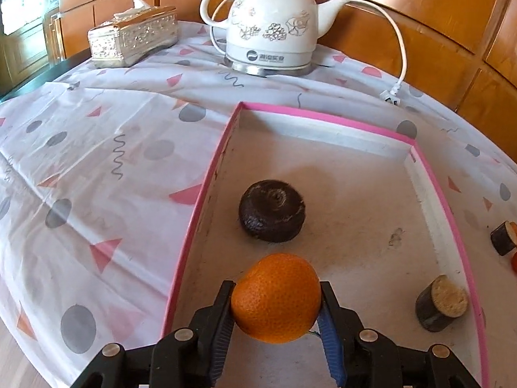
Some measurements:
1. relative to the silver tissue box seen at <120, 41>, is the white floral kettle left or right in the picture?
right
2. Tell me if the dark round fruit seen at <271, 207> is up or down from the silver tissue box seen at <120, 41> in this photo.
down
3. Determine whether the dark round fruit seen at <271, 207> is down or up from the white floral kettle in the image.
down
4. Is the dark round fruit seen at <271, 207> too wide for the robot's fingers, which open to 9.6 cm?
No
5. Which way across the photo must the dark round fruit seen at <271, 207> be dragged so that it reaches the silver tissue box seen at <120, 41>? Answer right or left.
left
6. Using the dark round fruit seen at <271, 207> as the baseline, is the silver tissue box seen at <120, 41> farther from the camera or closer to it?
farther
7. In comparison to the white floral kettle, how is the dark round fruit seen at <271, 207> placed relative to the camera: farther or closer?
closer
